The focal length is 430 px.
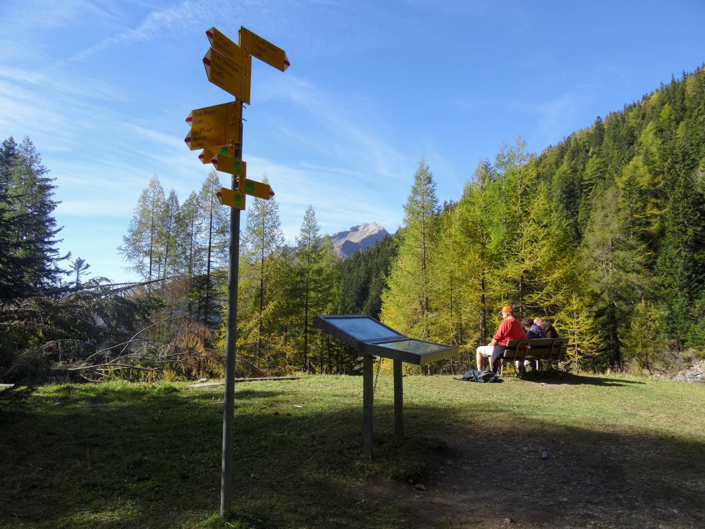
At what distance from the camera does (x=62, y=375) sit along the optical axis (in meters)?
8.84

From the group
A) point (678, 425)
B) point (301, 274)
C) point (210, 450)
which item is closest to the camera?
point (210, 450)

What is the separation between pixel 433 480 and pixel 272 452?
5.70 feet

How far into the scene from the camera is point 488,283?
1875cm

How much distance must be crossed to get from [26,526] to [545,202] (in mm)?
18193

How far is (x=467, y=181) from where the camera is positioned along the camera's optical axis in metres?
24.8

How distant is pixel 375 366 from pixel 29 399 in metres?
17.2

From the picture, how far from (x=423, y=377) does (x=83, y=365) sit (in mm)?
7259

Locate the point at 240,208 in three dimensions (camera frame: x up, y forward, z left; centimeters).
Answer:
(38, 292, 76)

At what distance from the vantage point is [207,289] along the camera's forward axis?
83.9 ft

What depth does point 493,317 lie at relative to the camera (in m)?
18.1

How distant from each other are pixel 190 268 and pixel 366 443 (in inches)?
990

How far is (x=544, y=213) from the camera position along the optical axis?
57.7ft

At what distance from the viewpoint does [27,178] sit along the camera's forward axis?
24859 millimetres

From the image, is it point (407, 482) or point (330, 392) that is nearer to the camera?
point (407, 482)

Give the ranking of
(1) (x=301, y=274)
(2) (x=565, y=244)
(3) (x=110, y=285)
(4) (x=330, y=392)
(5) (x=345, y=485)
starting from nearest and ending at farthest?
(5) (x=345, y=485) → (4) (x=330, y=392) → (3) (x=110, y=285) → (2) (x=565, y=244) → (1) (x=301, y=274)

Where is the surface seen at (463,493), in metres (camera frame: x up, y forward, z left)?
(-1.96, 3.69, -0.96)

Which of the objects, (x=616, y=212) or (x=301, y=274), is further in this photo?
(x=616, y=212)

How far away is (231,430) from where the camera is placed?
2914mm

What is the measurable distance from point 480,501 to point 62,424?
516cm

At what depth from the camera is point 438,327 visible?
21016 mm

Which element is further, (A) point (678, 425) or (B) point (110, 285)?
(B) point (110, 285)

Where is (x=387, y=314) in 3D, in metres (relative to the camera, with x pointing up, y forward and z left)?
(-2.88, 24.61, -2.03)
